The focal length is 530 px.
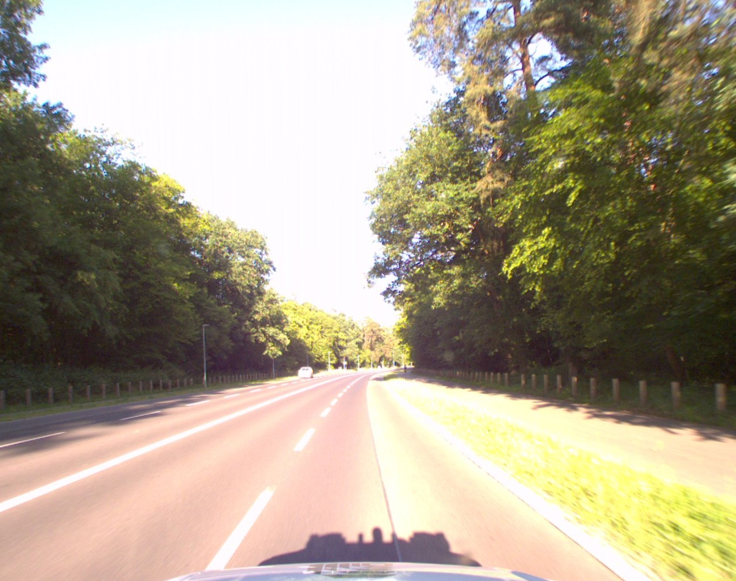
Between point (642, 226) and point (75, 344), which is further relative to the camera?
point (75, 344)

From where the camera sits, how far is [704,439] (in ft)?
31.3

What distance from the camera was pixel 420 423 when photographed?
43.6ft

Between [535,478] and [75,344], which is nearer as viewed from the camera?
[535,478]

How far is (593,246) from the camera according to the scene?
52.2ft

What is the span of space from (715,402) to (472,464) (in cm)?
833

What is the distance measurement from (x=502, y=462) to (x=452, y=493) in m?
2.16

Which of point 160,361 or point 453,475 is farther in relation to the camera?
point 160,361

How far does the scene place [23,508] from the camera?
17.5ft

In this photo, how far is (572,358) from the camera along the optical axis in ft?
77.4

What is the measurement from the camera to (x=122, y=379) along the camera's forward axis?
33.5 meters

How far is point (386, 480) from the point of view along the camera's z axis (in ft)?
22.0

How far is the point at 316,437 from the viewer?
35.5 ft

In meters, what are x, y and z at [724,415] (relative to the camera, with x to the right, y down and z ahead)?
(7.93, 2.78, 11.86)

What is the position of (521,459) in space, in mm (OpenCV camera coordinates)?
(2313, 2533, 7816)

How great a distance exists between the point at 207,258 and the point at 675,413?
51.4 m

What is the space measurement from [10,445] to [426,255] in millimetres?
33085

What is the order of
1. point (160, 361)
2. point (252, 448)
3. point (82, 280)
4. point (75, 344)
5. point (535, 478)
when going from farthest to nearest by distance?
1. point (160, 361)
2. point (75, 344)
3. point (82, 280)
4. point (252, 448)
5. point (535, 478)

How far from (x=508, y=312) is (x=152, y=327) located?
2801 cm

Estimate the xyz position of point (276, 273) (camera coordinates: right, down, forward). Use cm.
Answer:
(-1231, -200, 6996)

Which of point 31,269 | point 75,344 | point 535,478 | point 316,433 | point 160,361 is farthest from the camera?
point 160,361

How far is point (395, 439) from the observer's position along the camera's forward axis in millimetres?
10490

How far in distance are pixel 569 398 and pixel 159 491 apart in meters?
17.1
